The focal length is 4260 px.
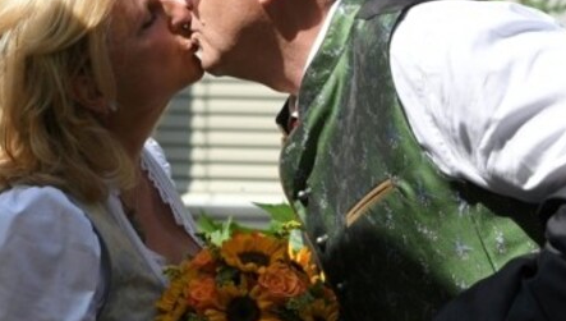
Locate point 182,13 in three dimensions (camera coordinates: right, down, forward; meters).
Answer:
(-0.16, -0.23, 6.58)

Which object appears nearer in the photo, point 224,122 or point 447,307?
point 447,307

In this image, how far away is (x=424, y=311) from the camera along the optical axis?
18.9 feet

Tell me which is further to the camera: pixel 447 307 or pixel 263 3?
pixel 263 3

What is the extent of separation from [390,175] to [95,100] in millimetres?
717

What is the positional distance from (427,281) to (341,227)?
22cm

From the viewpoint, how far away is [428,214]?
5720 millimetres

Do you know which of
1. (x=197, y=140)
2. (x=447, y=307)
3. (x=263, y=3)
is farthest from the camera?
(x=197, y=140)

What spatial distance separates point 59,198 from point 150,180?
0.96 meters

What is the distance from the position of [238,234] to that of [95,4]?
1.42 feet

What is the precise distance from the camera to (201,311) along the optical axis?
6019mm

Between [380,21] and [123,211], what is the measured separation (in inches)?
29.0

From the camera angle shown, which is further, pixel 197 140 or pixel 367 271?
pixel 197 140

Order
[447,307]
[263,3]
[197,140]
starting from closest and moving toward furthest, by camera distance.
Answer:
[447,307] < [263,3] < [197,140]

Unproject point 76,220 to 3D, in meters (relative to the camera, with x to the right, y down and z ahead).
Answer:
(-0.29, 0.08, 5.99)

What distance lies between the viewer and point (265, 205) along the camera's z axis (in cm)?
829

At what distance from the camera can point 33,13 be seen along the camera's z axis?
622cm

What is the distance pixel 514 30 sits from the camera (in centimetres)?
557

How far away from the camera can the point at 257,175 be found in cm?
1490

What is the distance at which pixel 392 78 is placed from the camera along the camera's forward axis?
573cm

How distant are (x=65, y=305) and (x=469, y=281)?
59 centimetres

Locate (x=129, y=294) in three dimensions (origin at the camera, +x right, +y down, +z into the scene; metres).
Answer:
(-0.22, 0.19, 6.14)

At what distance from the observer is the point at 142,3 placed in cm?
648
